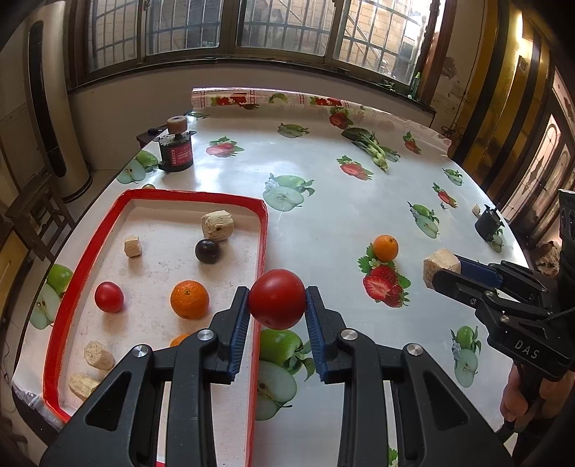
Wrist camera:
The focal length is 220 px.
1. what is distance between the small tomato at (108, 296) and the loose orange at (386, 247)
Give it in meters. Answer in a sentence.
Measured point to point, the small tomato at (108, 296) and the loose orange at (386, 247) are 0.318 m apart.
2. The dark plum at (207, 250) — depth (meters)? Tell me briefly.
The depth of the dark plum at (207, 250) is 0.222 m.
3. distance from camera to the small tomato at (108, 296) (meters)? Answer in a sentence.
The small tomato at (108, 296) appears at a camera distance of 0.163 m.
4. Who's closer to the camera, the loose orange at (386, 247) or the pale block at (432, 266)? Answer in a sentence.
From the camera's viewpoint, the closer of the loose orange at (386, 247) and the pale block at (432, 266) is the pale block.
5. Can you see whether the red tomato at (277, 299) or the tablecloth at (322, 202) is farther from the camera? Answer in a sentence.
Measured from the camera, the farther of the red tomato at (277, 299) and the tablecloth at (322, 202) is the tablecloth.
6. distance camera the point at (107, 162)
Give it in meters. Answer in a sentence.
The camera is separated from the point at (107, 162) by 1.486 m.
